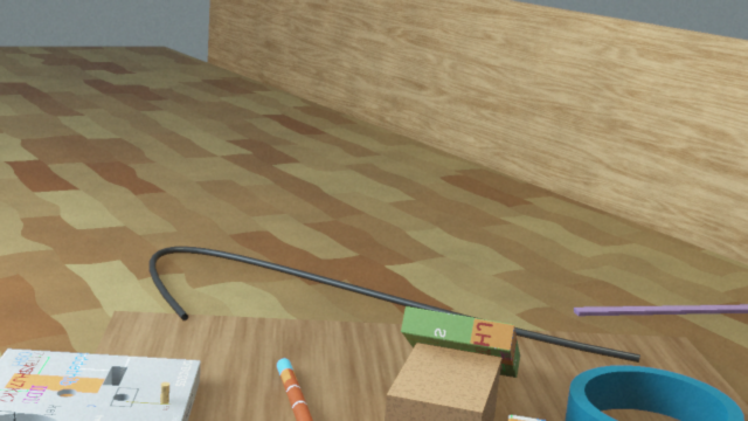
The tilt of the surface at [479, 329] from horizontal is 58°.
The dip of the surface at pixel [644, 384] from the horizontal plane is 90°.
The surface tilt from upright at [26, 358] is 90°.
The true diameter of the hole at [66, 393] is 0.4 inches.
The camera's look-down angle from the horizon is 16°.
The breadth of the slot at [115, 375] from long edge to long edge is 0.4 inches.
